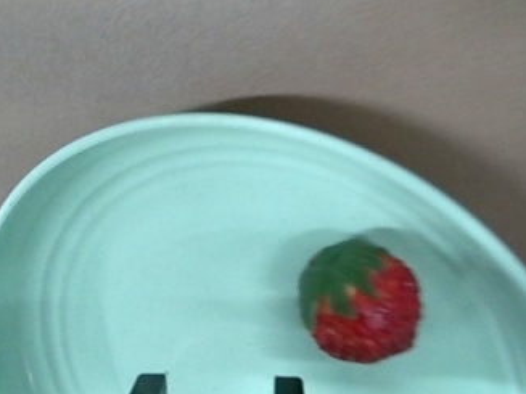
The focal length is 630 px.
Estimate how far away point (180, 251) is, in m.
0.20
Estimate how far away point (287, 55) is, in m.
0.17
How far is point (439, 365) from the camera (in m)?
0.18
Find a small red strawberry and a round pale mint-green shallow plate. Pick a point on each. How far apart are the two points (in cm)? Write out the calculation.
Small red strawberry: pixel (357, 290), depth ≈ 15.8 cm
Round pale mint-green shallow plate: pixel (150, 250), depth ≈ 20.4 cm
Difference in the image plane ≈ 6.1 cm
Depth difference = 20.4 − 15.8 = 4.6 cm
Total distance = √(difference in the image plane² + depth difference²) = √(6.1² + 4.6²) = 7.6 cm
